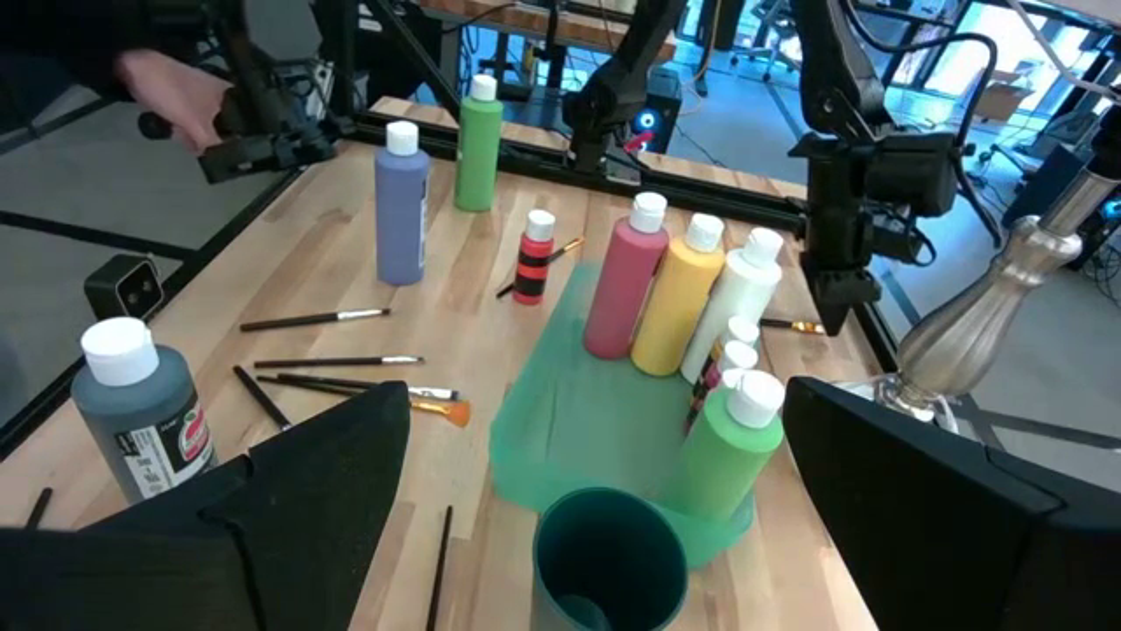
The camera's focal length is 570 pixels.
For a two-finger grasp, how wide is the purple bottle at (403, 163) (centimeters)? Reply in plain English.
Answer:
Probably around 5 centimetres.
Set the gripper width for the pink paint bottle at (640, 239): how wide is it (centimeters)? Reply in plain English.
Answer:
That'd be about 4 centimetres.
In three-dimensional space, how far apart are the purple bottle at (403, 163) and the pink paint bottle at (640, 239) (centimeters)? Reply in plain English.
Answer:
22 centimetres or so.
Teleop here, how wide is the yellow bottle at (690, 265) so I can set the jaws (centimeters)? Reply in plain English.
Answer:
That'd be about 5 centimetres.
